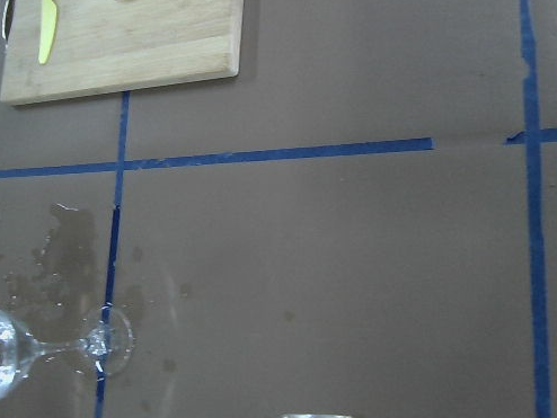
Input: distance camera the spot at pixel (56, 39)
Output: 60 cm, roughly.
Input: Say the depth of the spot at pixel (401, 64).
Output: It's about 43 cm away.
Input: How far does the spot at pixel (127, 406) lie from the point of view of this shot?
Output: That's 51 cm.
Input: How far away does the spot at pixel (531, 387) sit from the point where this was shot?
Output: It's 36 cm away.
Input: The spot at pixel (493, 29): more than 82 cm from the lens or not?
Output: no
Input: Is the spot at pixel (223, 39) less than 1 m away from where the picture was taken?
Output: yes
